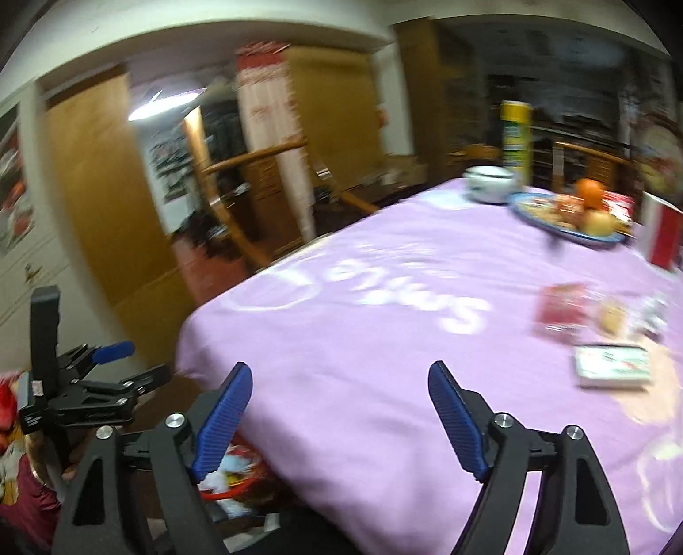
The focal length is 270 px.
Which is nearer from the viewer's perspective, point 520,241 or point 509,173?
point 520,241

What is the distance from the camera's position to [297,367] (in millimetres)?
256

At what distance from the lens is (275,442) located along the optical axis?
0.195 metres

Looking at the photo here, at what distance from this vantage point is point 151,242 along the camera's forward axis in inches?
51.72

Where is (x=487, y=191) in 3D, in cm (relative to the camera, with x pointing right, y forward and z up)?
(37.2, 60.4, 22.5)

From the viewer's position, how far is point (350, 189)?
236.9 cm

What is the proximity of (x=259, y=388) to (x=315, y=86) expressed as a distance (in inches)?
88.41

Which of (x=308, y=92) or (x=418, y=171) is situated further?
(x=418, y=171)

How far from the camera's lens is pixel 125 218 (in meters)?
1.150

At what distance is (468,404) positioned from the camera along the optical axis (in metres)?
0.078

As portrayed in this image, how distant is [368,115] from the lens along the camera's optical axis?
7.442ft

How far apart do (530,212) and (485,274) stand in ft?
0.964

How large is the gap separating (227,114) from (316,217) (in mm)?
2735

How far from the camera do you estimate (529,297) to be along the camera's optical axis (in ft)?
0.980

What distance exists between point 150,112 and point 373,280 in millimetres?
3593

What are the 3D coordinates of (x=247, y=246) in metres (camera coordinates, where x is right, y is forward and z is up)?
(-0.311, 0.867, 0.107)

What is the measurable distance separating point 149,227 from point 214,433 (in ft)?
5.437

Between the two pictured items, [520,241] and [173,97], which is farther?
[173,97]

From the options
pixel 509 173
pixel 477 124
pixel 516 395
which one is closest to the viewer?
pixel 516 395

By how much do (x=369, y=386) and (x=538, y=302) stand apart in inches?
9.78

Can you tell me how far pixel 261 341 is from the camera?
299mm

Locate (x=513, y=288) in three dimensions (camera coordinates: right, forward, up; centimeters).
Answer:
(23.5, 32.1, -1.2)

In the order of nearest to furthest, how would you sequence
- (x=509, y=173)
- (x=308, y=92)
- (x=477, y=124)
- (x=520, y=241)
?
(x=520, y=241), (x=509, y=173), (x=308, y=92), (x=477, y=124)
